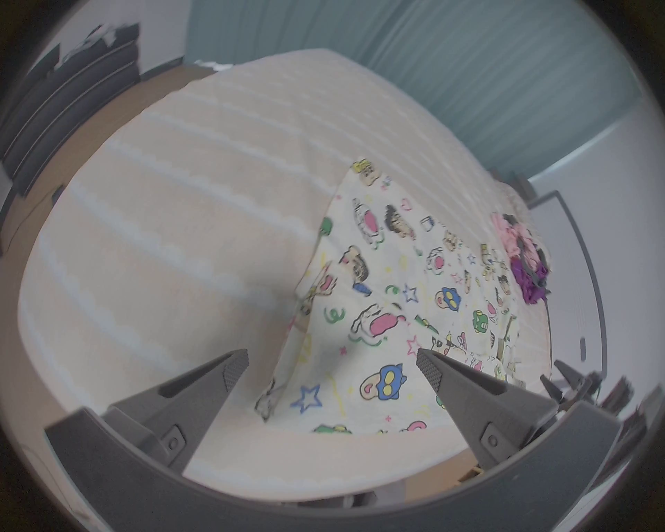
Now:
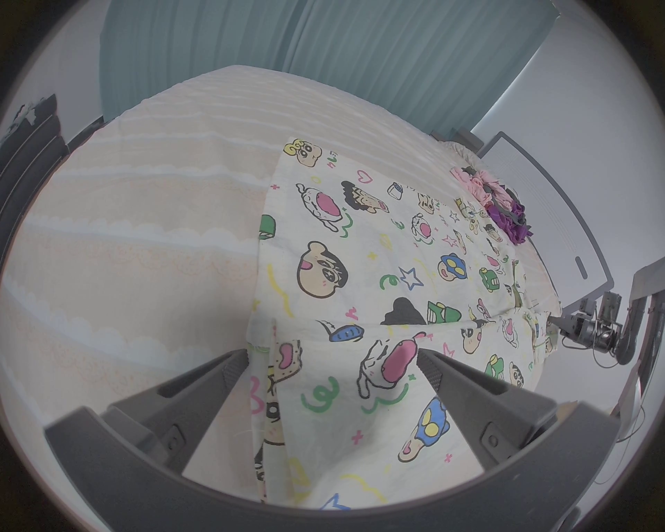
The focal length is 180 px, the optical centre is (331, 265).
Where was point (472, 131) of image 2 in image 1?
[530, 180]
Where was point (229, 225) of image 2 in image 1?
[302, 217]
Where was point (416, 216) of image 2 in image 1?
[436, 249]
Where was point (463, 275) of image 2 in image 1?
[455, 308]
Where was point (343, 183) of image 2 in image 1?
[388, 206]
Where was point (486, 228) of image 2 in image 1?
[500, 278]
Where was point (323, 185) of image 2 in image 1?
[372, 204]
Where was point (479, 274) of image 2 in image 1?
[473, 314]
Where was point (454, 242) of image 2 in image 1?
[459, 280]
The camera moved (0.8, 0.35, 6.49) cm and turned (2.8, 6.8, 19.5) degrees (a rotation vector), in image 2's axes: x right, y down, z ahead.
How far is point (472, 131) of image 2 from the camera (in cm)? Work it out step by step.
Match in image 1: (530, 180)
Lens distortion: too large to triangulate
Depth by eye ≈ 128.2 cm
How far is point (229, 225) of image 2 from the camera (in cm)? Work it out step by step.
Match in image 1: (302, 217)
Lens distortion: too large to triangulate
Depth by eye ≈ 12.2 cm
